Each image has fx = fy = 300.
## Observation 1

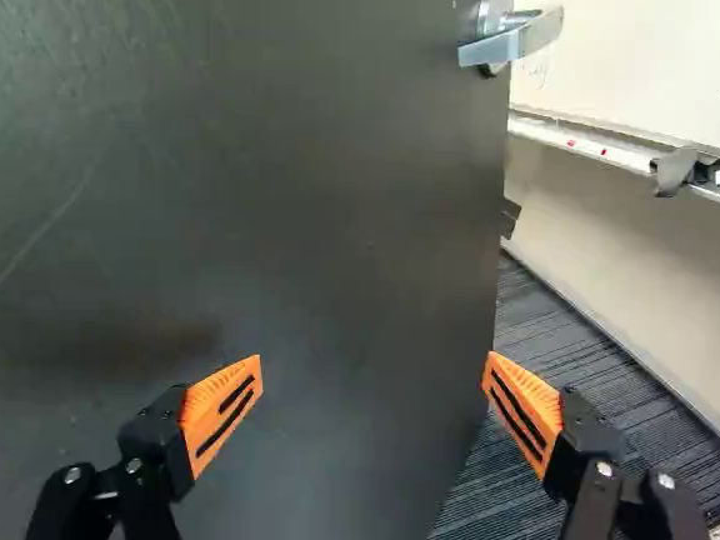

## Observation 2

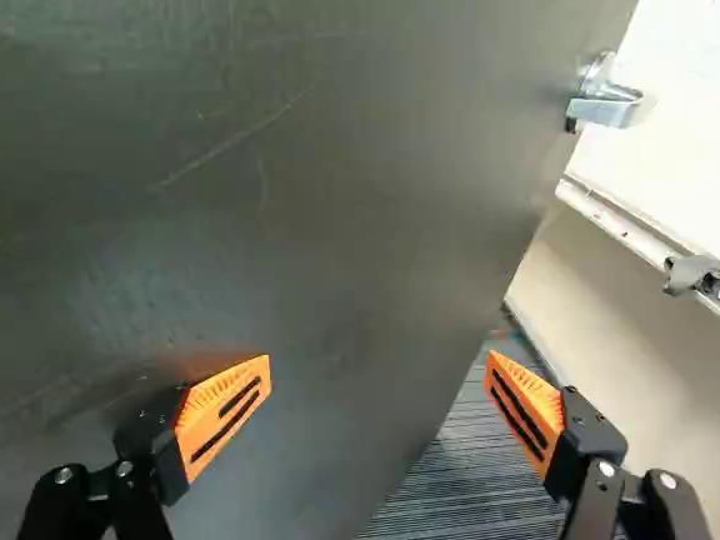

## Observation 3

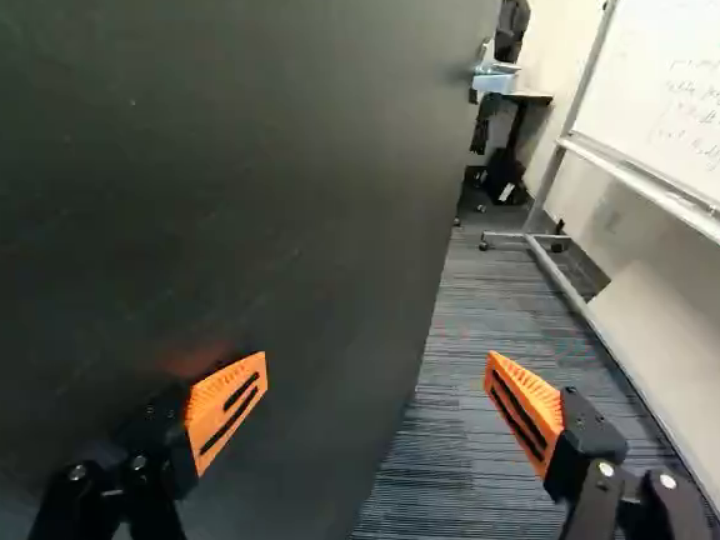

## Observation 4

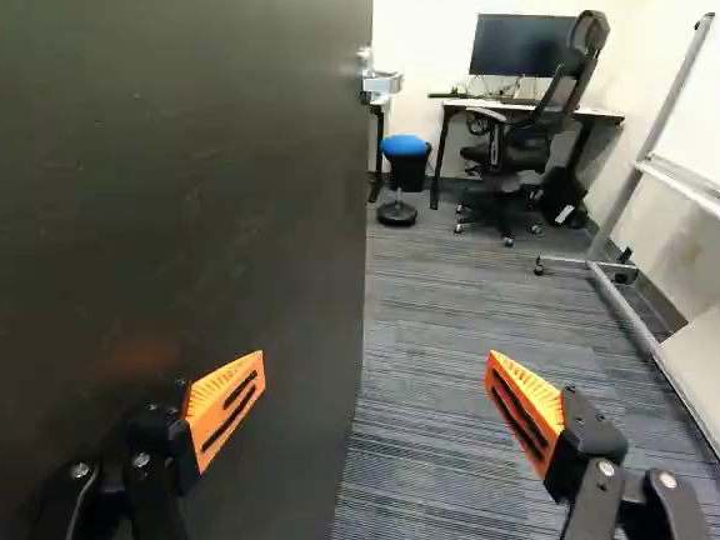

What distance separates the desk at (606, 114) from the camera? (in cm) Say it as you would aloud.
Two hundred eleven centimetres

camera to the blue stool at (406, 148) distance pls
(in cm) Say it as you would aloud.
Two hundred two centimetres

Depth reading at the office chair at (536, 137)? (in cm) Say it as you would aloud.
One hundred eighty-nine centimetres

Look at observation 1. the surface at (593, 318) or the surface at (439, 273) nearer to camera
The surface at (439, 273)

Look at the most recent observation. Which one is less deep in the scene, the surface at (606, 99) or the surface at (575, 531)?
The surface at (575, 531)

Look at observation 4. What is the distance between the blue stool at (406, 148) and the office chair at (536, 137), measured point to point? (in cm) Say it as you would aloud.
Eighty centimetres

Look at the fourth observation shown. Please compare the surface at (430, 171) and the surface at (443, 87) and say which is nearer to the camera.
The surface at (443, 87)

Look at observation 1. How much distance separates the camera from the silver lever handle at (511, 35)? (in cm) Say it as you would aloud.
Twenty-seven centimetres

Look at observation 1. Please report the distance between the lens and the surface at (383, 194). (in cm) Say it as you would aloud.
Twenty-seven centimetres

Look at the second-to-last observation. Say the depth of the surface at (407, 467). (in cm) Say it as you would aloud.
Ninety centimetres

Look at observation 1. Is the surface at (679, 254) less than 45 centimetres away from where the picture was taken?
No

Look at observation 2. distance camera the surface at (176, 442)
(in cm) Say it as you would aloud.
Eleven centimetres

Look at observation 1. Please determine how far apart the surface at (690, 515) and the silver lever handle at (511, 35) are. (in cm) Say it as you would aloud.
Thirty-four centimetres

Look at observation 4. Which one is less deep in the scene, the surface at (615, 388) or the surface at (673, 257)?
The surface at (615, 388)

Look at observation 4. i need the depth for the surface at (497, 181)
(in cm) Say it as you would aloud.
Two hundred nineteen centimetres

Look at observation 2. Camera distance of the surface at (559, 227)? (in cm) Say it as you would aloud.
One hundred thirty-three centimetres

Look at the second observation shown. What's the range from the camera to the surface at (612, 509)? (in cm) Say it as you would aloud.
Eight centimetres

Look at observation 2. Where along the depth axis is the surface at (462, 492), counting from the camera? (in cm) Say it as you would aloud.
Eighty-five centimetres

